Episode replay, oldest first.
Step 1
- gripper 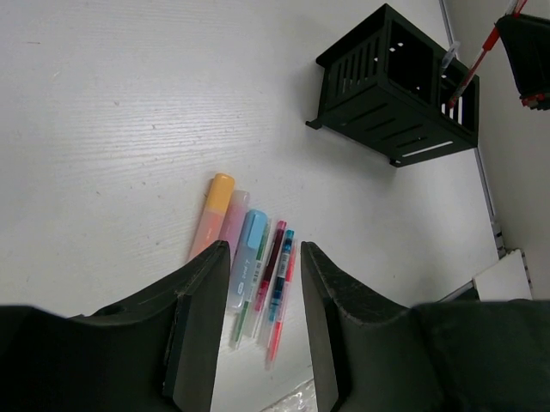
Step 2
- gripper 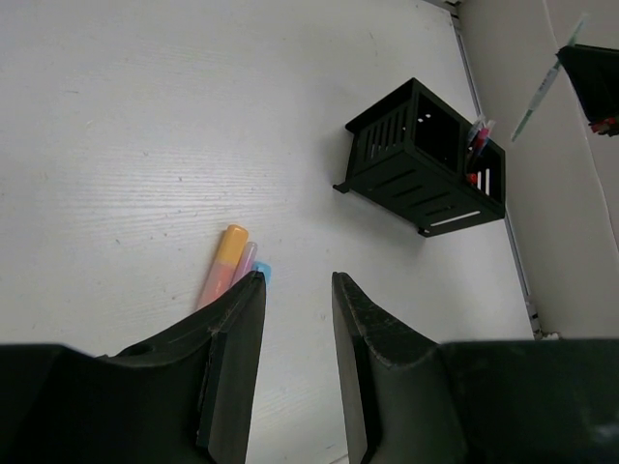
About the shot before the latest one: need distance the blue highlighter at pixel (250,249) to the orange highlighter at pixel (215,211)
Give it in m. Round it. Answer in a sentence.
Measured point to point, the blue highlighter at pixel (250,249) and the orange highlighter at pixel (215,211) are 0.06 meters apart.

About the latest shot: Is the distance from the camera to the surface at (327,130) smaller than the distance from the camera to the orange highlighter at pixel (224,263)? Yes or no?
no

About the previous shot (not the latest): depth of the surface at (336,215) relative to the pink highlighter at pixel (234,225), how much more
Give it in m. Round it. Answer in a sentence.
The extra depth of the surface at (336,215) over the pink highlighter at pixel (234,225) is 0.10 meters.

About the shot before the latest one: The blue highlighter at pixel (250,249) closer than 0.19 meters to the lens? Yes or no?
no

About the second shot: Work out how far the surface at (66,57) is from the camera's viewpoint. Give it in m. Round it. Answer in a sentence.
The surface at (66,57) appears at a camera distance of 0.35 meters.

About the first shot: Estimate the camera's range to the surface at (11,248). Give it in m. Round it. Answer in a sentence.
From where the picture was taken, the surface at (11,248) is about 0.28 meters away.

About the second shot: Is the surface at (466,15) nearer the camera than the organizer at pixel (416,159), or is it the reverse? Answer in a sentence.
Of the surface at (466,15) and the organizer at pixel (416,159), nearest the camera position is the organizer at pixel (416,159).

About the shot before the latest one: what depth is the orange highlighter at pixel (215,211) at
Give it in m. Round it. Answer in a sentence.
The distance from the camera to the orange highlighter at pixel (215,211) is 0.36 meters.

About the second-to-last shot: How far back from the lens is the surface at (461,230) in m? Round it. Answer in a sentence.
The camera sees the surface at (461,230) at a depth of 0.62 meters.

